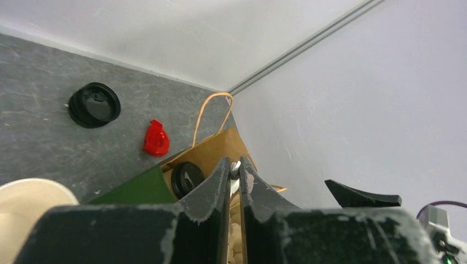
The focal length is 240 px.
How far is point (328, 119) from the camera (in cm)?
85.7
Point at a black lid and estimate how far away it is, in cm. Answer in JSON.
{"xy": [94, 102], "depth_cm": 52.2}
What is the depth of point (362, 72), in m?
0.801
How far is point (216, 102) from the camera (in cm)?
99.1
